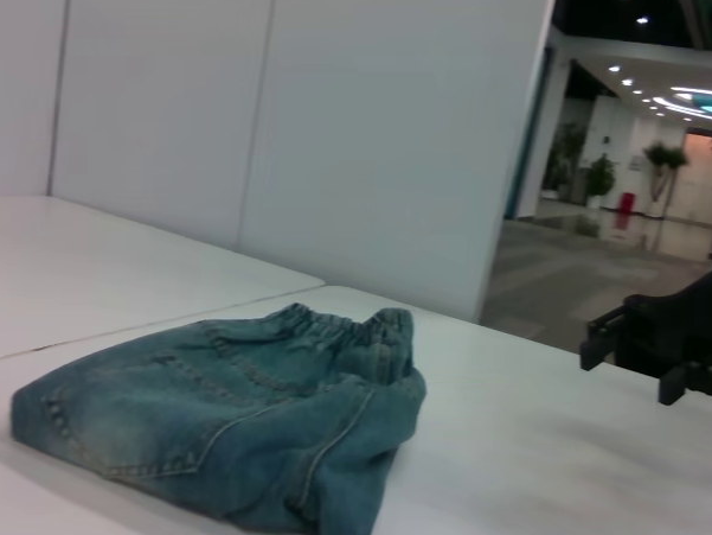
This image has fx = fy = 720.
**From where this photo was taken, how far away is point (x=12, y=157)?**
46.5 inches

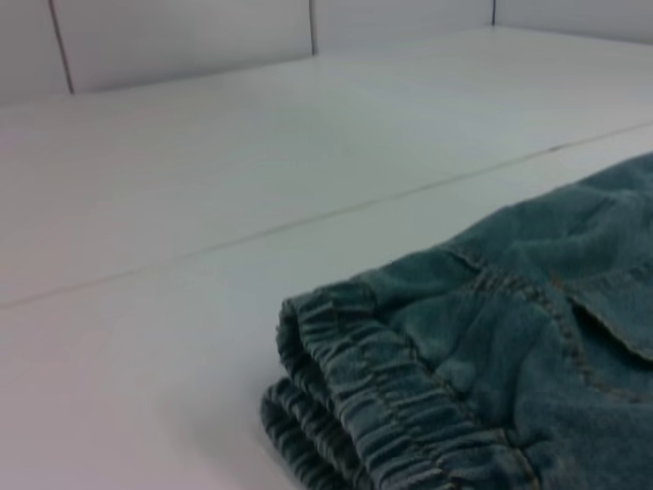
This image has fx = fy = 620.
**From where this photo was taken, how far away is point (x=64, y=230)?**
18.2 inches

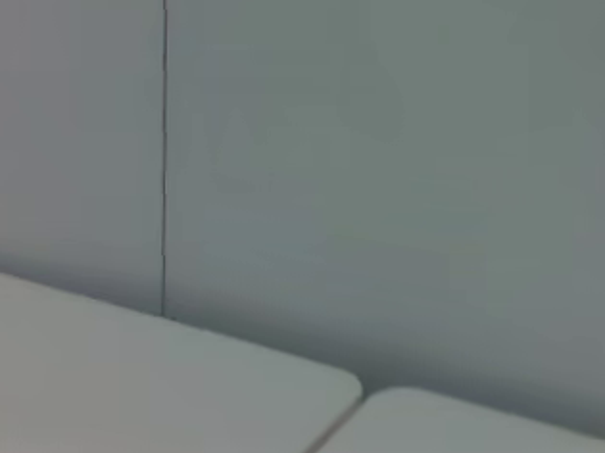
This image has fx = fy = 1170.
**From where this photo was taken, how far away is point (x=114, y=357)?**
32.8 inches

